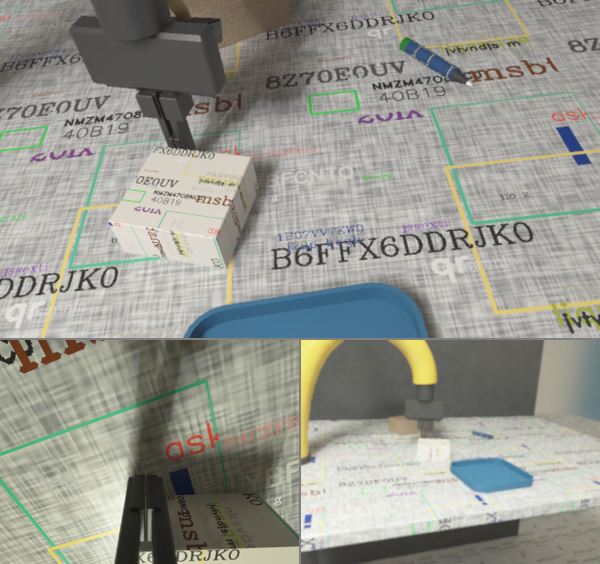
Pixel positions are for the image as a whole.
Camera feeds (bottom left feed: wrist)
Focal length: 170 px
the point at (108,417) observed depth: 107mm
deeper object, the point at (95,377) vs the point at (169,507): the point at (169,507)
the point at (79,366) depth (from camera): 96mm
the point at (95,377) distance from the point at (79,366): 10mm
